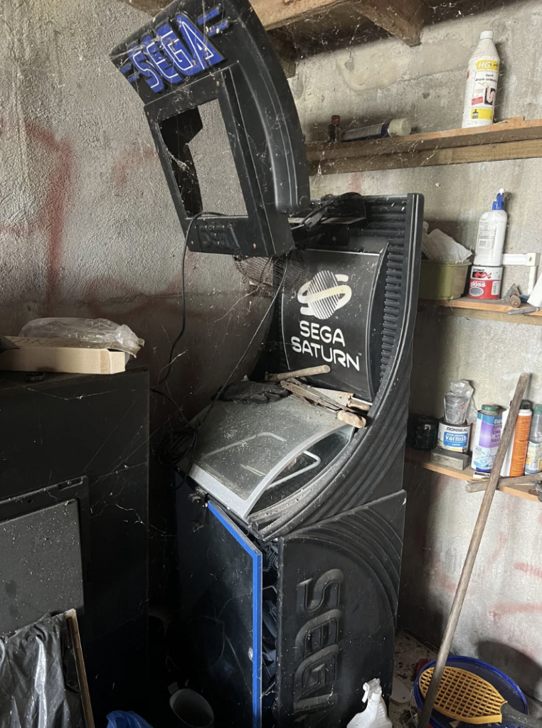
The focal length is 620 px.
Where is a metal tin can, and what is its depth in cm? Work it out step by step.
Position in the image: (486, 437)
Edge pixels: (481, 472), (491, 404)
Apparent size = √((491 − 481)² + (472 − 404)²) = 69 px
Physical size ≈ 20.4 cm
Distance from the camera = focal length × physical size ÷ apparent size = 620 × 20.4 ÷ 69 = 183.3 cm
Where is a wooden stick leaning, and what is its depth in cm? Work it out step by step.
Position in the image: (299, 373)
Edge pixels: (265, 378), (331, 368)
Apparent size = √((331 − 265)² + (378 − 368)²) = 67 px
Physical size ≈ 19.2 cm
Distance from the camera = focal length × physical size ÷ apparent size = 620 × 19.2 ÷ 67 = 177.7 cm
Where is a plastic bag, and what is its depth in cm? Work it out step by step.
Position in the image: (86, 333)
Edge pixels: (25, 324), (143, 340)
Apparent size = √((143 − 25)² + (340 − 324)²) = 119 px
Physical size ≈ 29.2 cm
Distance from the camera = focal length × physical size ÷ apparent size = 620 × 29.2 ÷ 119 = 152.1 cm
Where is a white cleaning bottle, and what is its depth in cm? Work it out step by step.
Position in the image: (481, 83)
Edge pixels: (476, 126), (488, 30)
Apparent size = √((488 − 476)² + (126 − 30)²) = 97 px
Physical size ≈ 26.1 cm
Distance from the camera = focal length × physical size ÷ apparent size = 620 × 26.1 ÷ 97 = 166.8 cm
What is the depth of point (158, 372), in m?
1.957
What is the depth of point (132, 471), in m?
1.498
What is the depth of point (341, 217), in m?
1.660
